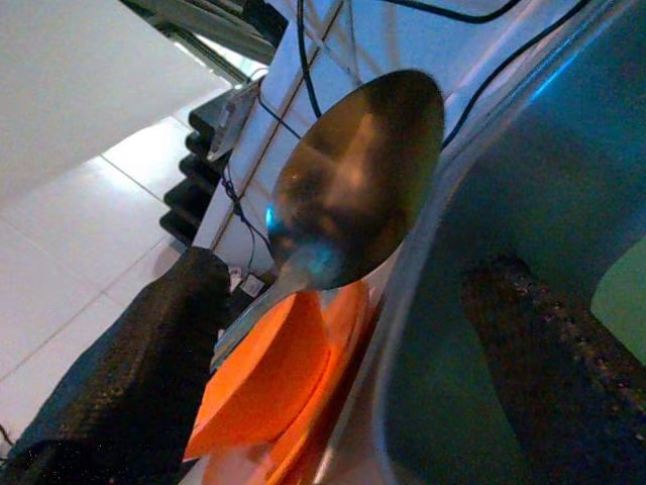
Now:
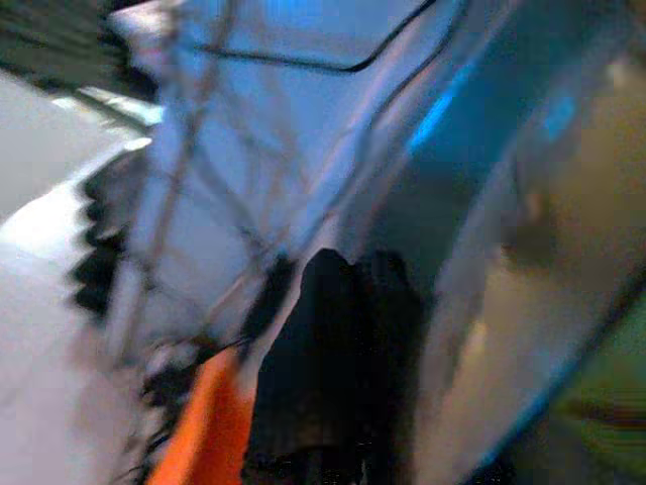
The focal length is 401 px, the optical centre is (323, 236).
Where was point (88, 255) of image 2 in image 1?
[183, 182]
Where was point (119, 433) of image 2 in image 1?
hidden
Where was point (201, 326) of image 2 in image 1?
[270, 266]
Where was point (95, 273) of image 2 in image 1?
[187, 200]
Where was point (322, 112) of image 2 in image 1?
[435, 68]
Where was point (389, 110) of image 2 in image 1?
[506, 71]
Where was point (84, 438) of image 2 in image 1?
hidden
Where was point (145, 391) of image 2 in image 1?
hidden
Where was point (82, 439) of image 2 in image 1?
hidden
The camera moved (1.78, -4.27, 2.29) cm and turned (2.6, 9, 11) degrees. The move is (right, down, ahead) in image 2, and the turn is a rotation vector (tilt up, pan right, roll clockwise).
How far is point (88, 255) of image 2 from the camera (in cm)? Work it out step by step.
In image 1: (183, 182)
Lens distortion: small
Without the rotation = (183, 182) rotated by (-2.6, -9, -11) degrees = (102, 233)
Shift in y = 233 - 255 = -22 px
Pixels from centre = 233 - 236 = -3 px
Depth = (focal length * move down - pixels from centre * move ahead) / shift = (401 * (-4.27) - (-3) * 2.29) / (-22) = (-1712.27 - (-6.87)) / (-22) = -1705.4 / (-22) = 77.5 cm
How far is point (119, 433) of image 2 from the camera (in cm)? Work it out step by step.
In image 1: hidden, so can't triangulate
Depth by eye ≈ 77.8 cm
